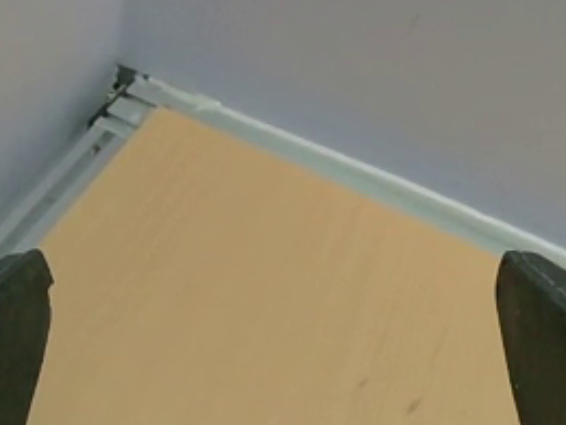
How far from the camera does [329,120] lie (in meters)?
0.659

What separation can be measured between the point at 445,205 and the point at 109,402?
0.311 m

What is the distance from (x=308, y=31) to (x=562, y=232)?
246mm

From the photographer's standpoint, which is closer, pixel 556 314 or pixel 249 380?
pixel 556 314

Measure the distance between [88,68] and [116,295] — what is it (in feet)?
0.665

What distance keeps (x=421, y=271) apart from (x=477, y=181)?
9.5 cm

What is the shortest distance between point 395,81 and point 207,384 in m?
0.260

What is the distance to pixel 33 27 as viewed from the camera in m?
0.530

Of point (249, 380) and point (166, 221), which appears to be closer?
point (249, 380)

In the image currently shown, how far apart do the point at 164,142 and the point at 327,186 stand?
4.92 inches

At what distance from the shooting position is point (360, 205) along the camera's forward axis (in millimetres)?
631

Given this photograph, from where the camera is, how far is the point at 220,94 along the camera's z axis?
68.4cm

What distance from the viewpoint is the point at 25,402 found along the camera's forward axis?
5.60 inches

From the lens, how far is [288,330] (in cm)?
53.4

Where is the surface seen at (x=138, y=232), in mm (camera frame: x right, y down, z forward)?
(-94, 12, 562)

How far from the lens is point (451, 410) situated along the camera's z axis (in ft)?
1.704

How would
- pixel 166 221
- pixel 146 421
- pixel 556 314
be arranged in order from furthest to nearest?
pixel 166 221, pixel 146 421, pixel 556 314

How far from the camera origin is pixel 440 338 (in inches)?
21.90

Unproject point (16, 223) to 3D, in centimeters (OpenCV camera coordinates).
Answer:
(-17.8, 0.7, 57.6)

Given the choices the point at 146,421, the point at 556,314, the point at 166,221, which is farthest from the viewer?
the point at 166,221

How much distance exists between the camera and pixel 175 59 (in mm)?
677

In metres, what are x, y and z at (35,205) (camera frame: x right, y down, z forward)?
(-0.169, -0.005, 0.590)
